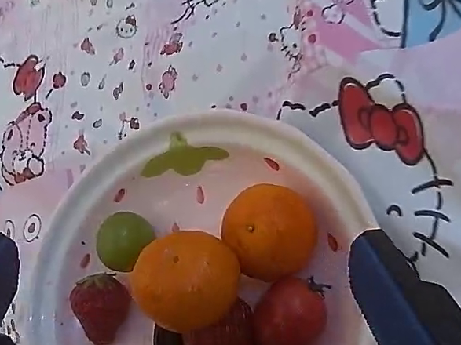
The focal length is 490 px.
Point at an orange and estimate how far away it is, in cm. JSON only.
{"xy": [270, 224], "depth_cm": 19.4}
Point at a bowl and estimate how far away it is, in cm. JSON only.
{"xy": [200, 157], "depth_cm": 25.2}
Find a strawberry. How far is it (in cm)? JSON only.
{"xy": [100, 303], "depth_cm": 23.5}
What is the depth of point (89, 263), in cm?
26.7
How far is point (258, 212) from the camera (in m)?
0.20
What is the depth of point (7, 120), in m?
0.35
